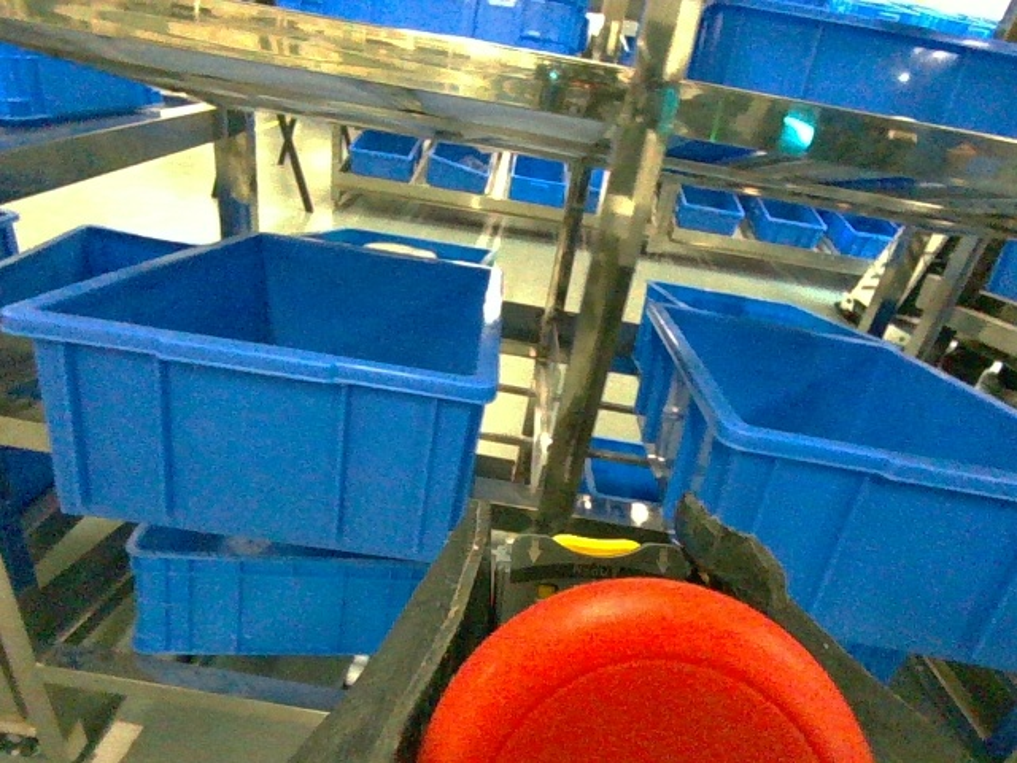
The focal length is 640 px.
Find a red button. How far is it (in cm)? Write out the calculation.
Pixel: (644, 676)
Edge pixels: (458, 670), (823, 670)
Size in pixels = 823 - 458 = 365 px
Real size ≈ 3.6 cm
Distance from the camera = focal length * real size / size in pixels = 640 * 3.6 / 365 = 6.3 cm
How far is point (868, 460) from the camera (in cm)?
45.7
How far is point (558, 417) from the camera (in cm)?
61.8
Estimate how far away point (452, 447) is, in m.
0.493
